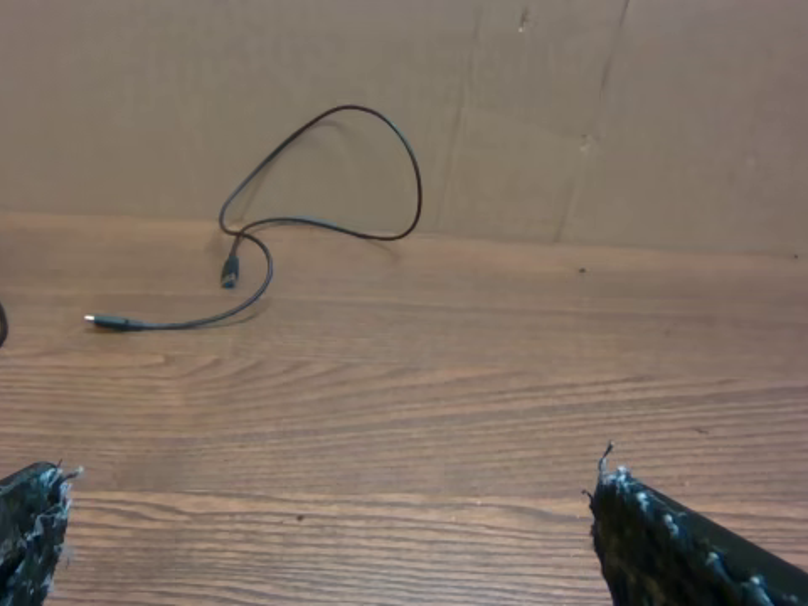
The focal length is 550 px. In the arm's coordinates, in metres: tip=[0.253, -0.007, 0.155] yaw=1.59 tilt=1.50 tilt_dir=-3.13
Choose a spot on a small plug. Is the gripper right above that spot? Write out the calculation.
Small plug: pixel (229, 271)
Spot straight below the gripper: below the image
Offset right in the image ≈ -0.086 m
Offset up in the image ≈ 0.384 m
Image right, in the arm's axes = (cos(yaw), sin(yaw)) = (cos(1.59), sin(1.59)) = (-0.019, 1.000)
Image up, in the arm's axes = (-sin(yaw), cos(yaw)) = (-1.000, -0.019)
Move = offset right × image right + offset up × image up = -0.086 × (-0.019, 1.000) + 0.384 × (-1.000, -0.019) = (-0.382, -0.093) m
New position = tip + move = (0.253, -0.007) + (-0.382, -0.093) = (-0.129, -0.100) m
Length of the move = √((-0.382)² + (-0.093)²) = 0.393 m
Lined up (within 0.02 m)? 0.393 ≥ 0.02, so no
